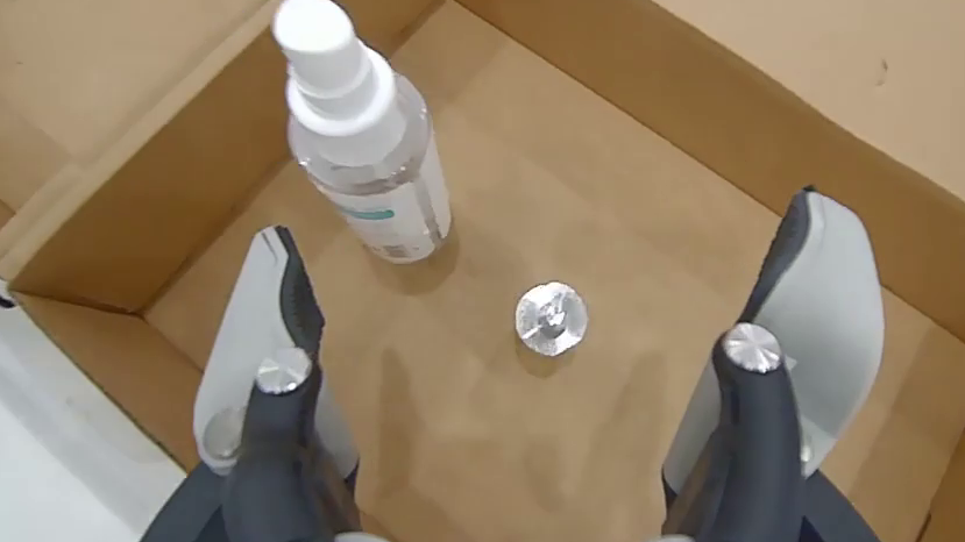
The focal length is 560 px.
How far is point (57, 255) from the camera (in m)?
0.178
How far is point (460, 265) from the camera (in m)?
0.239
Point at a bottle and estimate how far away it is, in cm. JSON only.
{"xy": [359, 122], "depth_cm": 13.5}
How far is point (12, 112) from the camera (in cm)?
25.2
